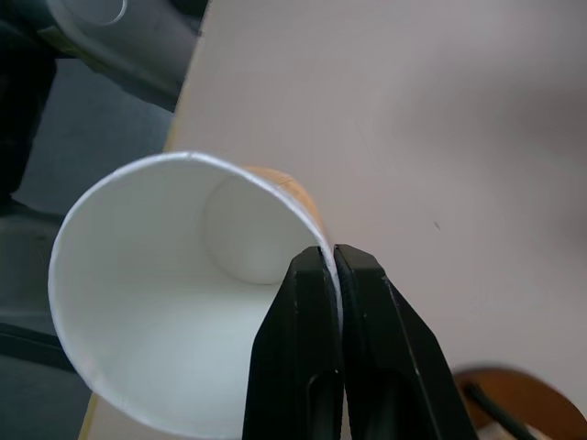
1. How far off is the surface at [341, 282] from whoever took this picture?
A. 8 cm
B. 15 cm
A. 8 cm
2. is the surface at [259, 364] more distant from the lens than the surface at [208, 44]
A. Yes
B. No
B. No
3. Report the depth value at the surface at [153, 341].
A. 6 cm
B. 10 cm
B. 10 cm
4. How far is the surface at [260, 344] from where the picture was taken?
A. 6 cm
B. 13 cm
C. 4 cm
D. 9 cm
A. 6 cm
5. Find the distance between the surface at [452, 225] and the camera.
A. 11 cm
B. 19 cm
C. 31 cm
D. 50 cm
B. 19 cm
